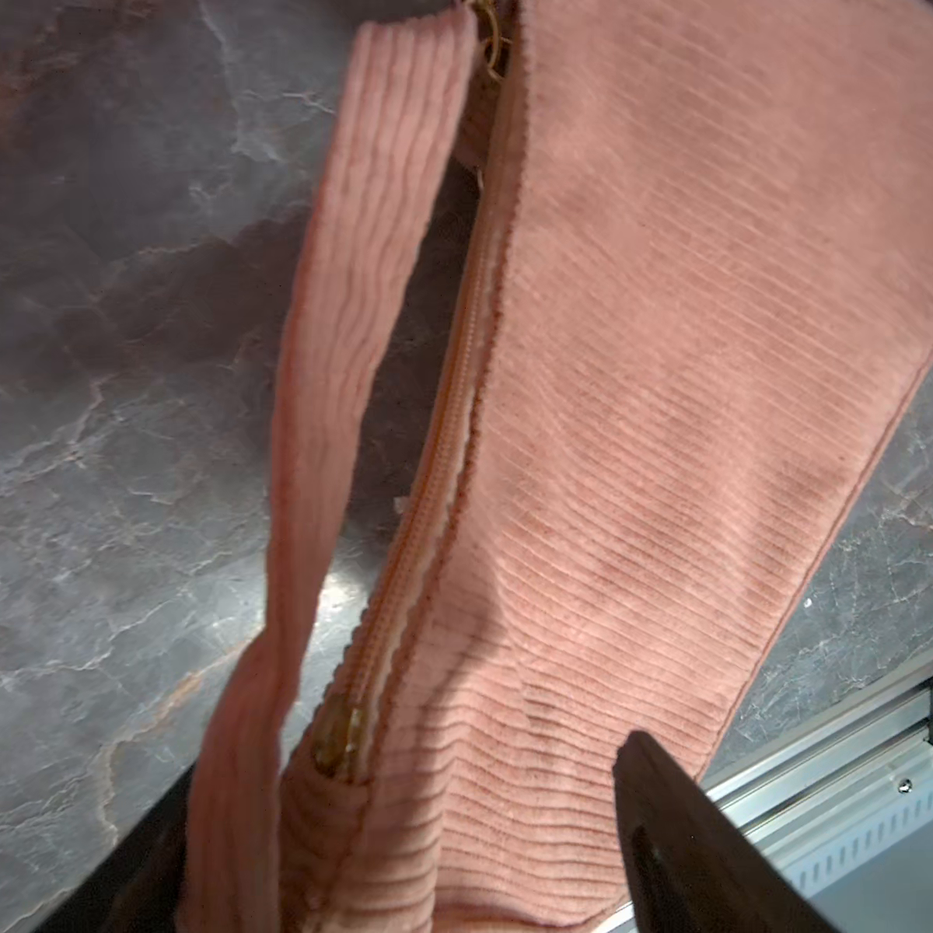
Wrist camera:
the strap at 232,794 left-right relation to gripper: left
